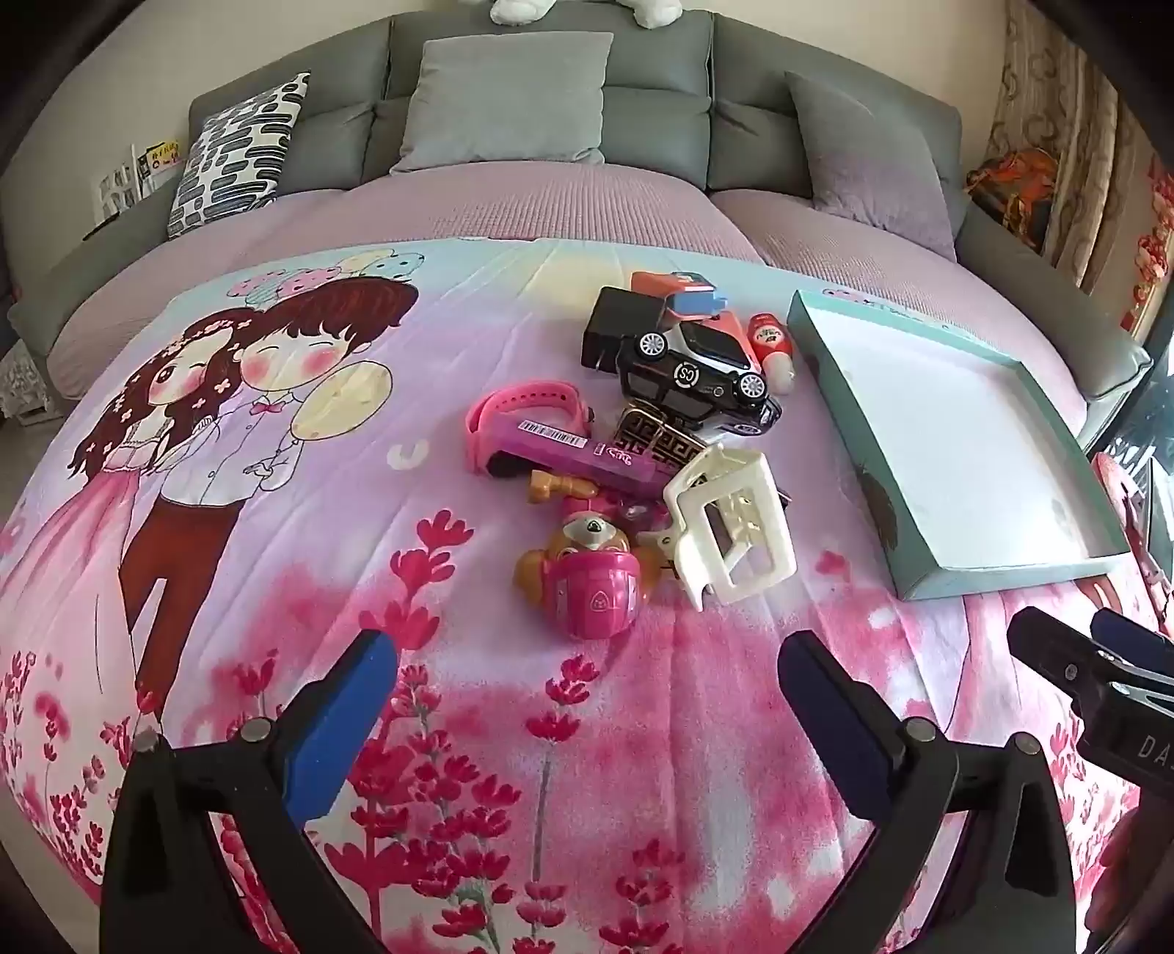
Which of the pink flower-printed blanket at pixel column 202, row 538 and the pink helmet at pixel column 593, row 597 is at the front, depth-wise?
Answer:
The pink helmet
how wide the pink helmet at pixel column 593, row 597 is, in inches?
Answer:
Approximately 1.2 inches
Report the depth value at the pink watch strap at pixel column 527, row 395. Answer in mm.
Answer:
Approximately 224 millimetres
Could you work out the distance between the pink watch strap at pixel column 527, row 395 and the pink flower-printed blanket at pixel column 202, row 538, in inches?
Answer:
Approximately 7.3 inches
